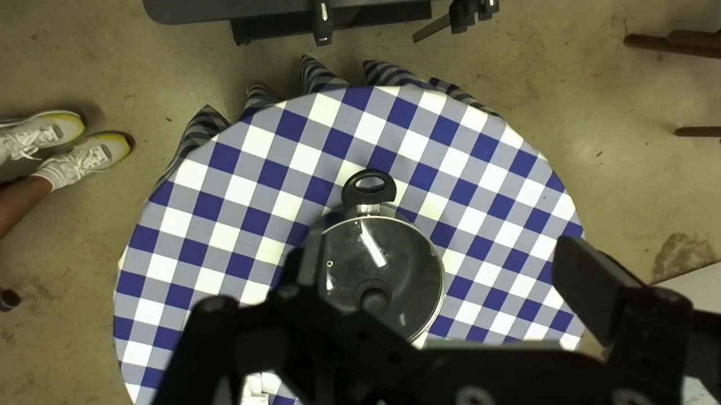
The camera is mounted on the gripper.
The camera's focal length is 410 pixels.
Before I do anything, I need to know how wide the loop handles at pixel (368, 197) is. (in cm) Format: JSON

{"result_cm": 5.3}

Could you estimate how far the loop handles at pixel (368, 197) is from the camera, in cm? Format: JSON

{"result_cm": 60.2}

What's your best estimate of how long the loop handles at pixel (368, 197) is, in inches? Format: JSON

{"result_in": 3.1}

